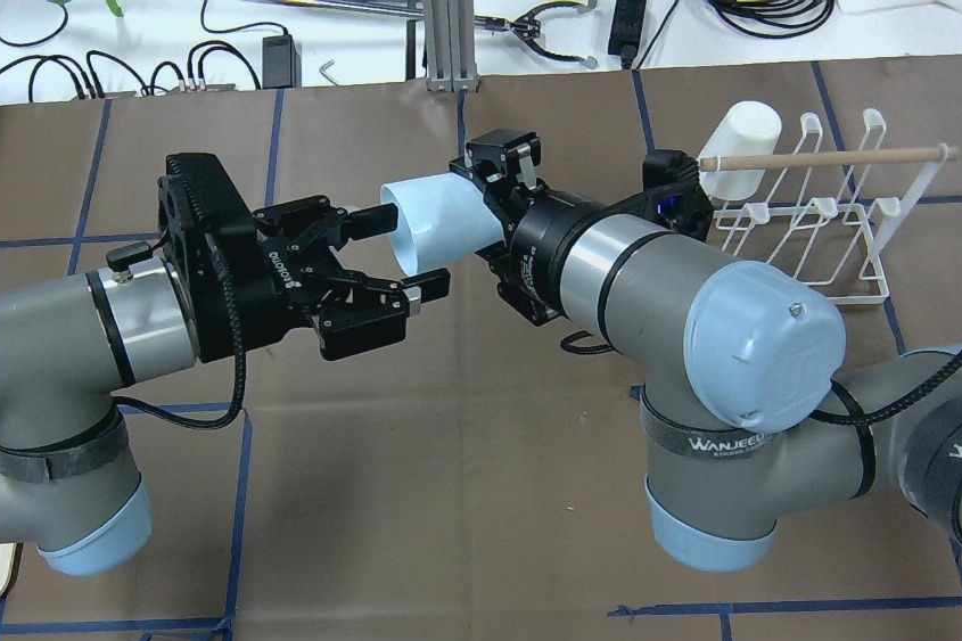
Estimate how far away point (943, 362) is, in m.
0.467
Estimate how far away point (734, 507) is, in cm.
45.1
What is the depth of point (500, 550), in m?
0.811
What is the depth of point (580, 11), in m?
1.225
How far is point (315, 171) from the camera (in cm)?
103.1
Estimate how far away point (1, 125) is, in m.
1.096
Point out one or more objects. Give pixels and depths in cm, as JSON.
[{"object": "cream white ikea cup", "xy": [749, 128], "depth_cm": 81.6}, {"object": "white cup drying rack", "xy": [866, 241], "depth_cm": 92.6}, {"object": "reacher grabber tool", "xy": [525, 23], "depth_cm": 121.5}, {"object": "black power adapter", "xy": [626, 23], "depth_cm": 118.7}, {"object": "aluminium frame post", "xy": [452, 68], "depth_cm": 103.6}]
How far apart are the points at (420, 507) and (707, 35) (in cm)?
86.9
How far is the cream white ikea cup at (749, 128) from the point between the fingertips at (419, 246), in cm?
43.8
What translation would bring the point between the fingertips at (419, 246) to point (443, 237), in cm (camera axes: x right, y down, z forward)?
1.7, -0.8, 0.7
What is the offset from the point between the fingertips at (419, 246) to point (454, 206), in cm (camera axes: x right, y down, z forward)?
2.6, -3.1, 0.5
